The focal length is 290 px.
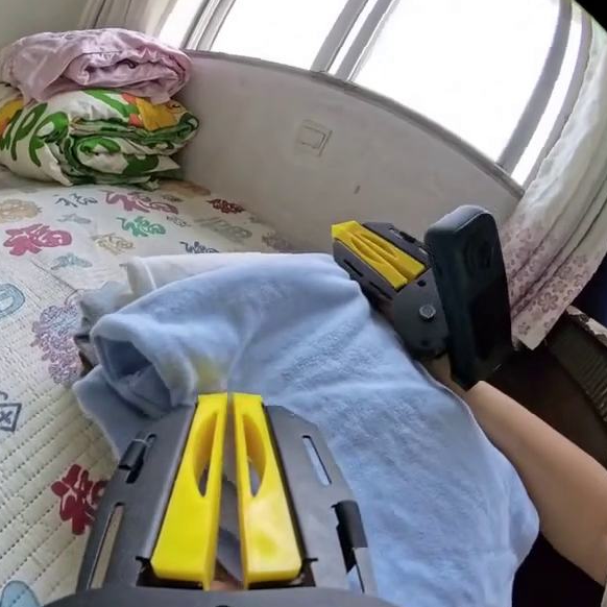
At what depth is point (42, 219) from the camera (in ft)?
1.921

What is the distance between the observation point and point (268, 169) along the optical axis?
130.1 centimetres

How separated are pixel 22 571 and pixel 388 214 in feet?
4.471

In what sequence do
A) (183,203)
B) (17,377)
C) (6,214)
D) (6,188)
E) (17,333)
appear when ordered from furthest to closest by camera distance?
(183,203) > (6,188) > (6,214) > (17,333) > (17,377)

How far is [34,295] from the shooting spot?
1.183 ft

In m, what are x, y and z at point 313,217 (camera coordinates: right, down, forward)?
(0.052, -0.374, 1.295)

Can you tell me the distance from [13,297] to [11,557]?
0.412 meters

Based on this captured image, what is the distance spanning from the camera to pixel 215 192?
1419mm

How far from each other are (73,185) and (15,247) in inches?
24.72

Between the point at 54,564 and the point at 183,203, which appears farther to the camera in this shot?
the point at 183,203

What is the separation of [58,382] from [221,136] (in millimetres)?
1396

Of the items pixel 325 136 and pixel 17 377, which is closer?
pixel 17 377

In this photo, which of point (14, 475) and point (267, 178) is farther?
point (267, 178)

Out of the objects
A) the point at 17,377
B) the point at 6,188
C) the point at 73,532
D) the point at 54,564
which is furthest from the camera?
the point at 6,188

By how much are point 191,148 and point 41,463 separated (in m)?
1.569

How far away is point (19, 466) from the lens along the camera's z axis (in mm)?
162

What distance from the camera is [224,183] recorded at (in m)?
1.389

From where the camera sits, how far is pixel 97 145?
0.902 m

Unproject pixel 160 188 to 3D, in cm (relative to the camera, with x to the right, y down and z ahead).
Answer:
(-62.2, -57.6, 124.3)

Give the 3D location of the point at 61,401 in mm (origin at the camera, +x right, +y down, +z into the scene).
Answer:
(-282, 99, 249)

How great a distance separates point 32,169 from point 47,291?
0.823m

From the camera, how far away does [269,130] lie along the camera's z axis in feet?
4.081

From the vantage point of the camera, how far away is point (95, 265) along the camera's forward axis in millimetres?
515
